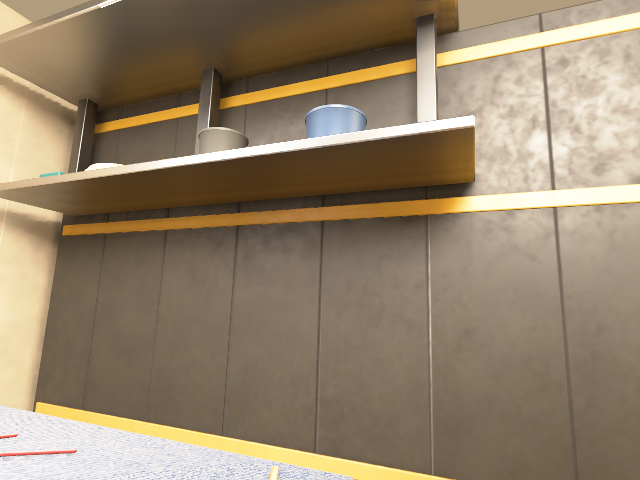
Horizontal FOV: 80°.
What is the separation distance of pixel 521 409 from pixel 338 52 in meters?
1.301

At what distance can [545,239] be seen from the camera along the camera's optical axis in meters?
1.067

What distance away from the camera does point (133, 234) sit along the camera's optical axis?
5.432ft

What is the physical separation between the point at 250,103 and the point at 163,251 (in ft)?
2.299

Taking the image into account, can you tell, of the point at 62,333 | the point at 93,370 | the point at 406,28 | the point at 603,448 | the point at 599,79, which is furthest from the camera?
the point at 62,333

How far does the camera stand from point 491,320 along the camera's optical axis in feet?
3.549

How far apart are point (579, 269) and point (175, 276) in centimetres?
137.3

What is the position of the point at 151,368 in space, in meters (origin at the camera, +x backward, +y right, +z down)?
(-1.495, -0.660, 0.503)

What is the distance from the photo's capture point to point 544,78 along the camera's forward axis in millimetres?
1141

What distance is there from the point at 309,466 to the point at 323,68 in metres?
1.377

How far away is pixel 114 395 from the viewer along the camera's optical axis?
1540 mm

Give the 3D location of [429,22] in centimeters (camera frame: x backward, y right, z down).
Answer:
(-121.4, 34.8, -69.1)

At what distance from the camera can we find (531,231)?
42.65 inches

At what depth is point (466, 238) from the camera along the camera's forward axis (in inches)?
45.07

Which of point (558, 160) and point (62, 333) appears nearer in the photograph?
point (558, 160)

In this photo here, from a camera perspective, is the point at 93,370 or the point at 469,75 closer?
the point at 469,75

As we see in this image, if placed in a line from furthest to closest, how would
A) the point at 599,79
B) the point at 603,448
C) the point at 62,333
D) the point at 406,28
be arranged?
the point at 62,333 → the point at 406,28 → the point at 599,79 → the point at 603,448

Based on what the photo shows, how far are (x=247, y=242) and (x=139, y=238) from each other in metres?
0.544

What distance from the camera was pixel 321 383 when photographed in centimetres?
123.3

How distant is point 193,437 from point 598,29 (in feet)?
6.024

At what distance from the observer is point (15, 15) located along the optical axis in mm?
1712

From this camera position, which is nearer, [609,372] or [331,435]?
[609,372]

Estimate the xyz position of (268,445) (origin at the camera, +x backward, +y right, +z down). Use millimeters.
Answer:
(-1259, -170, 677)
